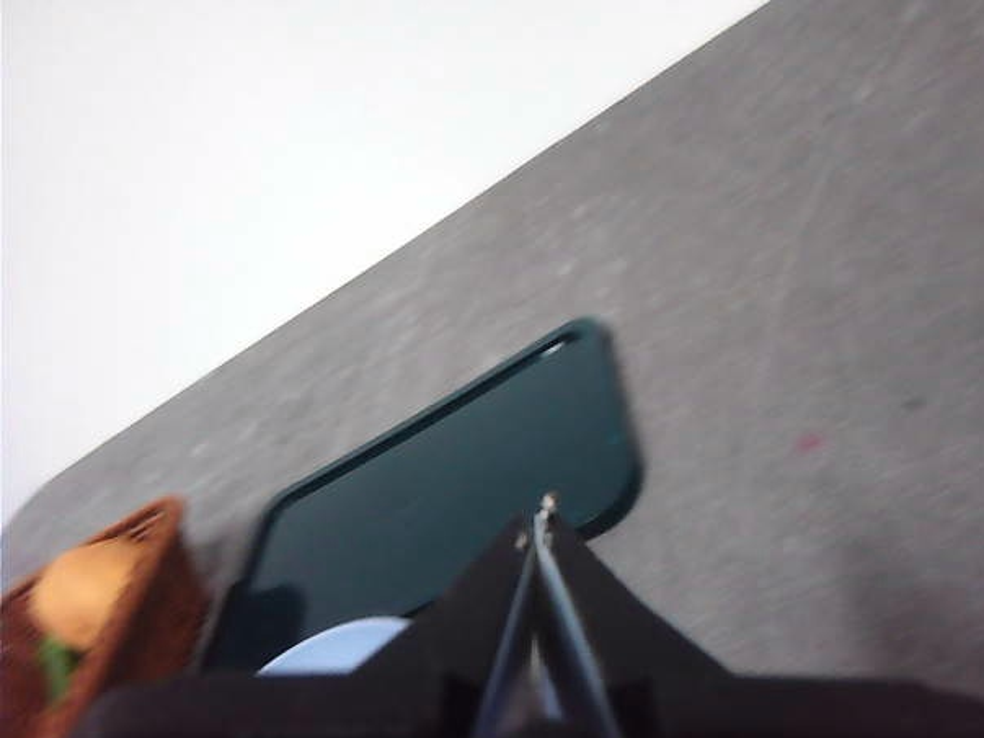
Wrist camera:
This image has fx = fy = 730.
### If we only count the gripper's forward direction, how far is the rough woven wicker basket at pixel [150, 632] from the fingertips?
218 millimeters.

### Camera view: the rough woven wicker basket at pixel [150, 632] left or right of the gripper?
Left.

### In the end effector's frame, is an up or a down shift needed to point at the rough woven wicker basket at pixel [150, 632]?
Down.

